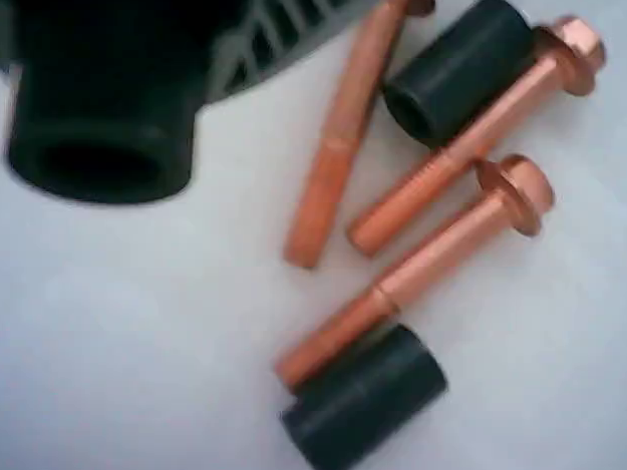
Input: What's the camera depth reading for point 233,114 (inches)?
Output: ~9.7 inches
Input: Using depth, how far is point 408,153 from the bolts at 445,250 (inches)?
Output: ~2.3 inches
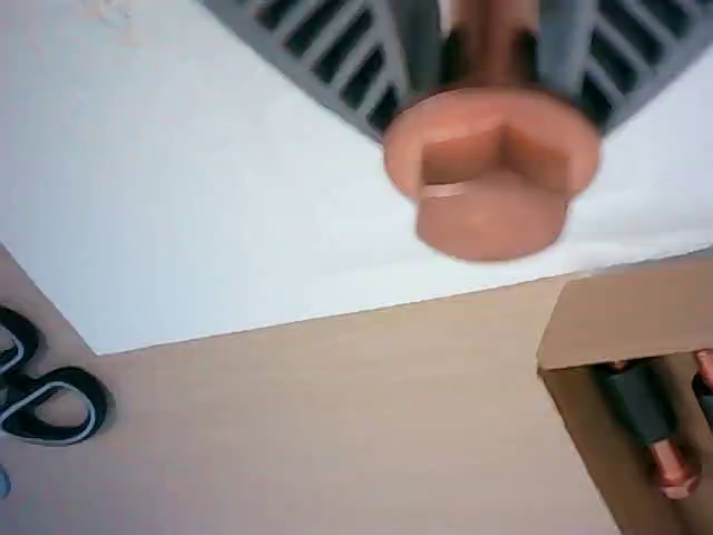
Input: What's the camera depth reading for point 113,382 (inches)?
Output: ~10.2 inches
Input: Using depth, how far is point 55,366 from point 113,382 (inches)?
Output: ~1.3 inches
